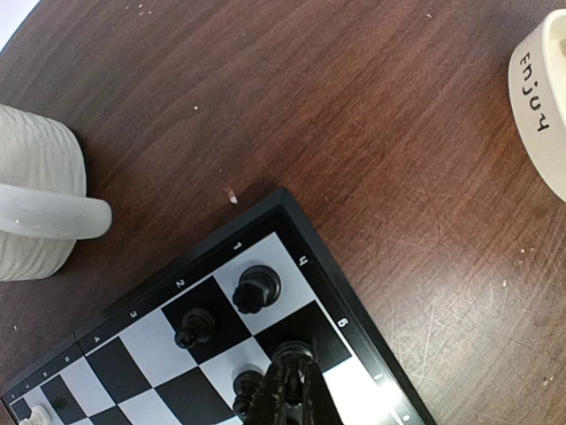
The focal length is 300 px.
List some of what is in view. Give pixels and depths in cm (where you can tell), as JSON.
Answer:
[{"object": "cream dish", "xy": [541, 106]}, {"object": "ribbed white mug", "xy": [35, 204], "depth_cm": 7.8}]

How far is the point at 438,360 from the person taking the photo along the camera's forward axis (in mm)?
133

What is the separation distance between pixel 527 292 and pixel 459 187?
0.077m

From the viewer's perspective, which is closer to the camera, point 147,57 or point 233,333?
point 233,333

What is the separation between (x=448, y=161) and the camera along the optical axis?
136 millimetres

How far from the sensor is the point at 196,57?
0.144 metres

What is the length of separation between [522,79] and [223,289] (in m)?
0.192

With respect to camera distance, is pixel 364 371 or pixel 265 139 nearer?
pixel 364 371

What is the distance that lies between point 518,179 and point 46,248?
0.850ft

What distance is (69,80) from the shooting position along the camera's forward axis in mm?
150

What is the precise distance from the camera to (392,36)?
5.48 inches

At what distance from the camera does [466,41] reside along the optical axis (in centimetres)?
13.7

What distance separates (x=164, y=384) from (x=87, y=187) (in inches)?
4.62

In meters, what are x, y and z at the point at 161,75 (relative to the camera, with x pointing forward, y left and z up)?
(0.145, 0.074, 0.083)

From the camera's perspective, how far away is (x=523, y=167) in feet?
0.437

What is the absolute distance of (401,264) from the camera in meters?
0.136

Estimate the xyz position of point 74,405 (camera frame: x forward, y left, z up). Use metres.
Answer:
(0.126, 0.134, -0.114)

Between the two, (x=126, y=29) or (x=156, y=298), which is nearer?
(x=156, y=298)
